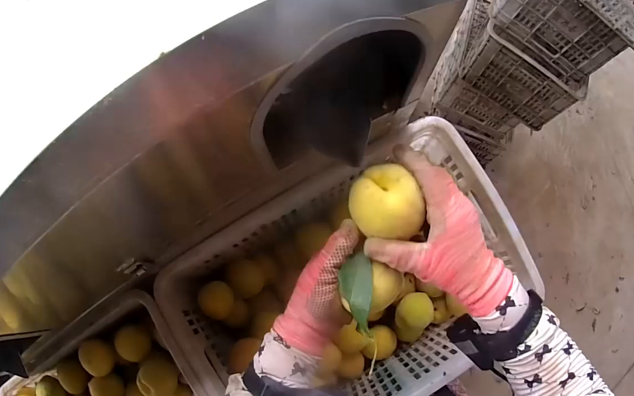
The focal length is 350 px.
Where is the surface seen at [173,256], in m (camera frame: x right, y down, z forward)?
(-0.206, 0.078, 0.457)

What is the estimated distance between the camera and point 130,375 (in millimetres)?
522

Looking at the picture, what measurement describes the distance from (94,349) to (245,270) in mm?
332

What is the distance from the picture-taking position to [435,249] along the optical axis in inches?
11.30

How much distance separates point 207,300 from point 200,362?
13.2 cm

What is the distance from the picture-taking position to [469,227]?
28.3cm

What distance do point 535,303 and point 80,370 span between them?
75.5cm

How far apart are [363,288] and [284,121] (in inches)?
8.11

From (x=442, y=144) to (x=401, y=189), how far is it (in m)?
0.308

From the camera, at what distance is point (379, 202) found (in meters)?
0.295

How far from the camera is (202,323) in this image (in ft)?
1.773

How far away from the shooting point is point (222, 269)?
61.1 cm

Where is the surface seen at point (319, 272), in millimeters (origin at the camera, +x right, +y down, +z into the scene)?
(2, 70, 316)

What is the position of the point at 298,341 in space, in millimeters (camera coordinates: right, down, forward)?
(-18, 139, 316)

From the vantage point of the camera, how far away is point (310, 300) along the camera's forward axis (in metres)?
0.316

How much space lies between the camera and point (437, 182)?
29.5 centimetres

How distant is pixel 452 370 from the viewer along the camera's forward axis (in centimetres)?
42.5
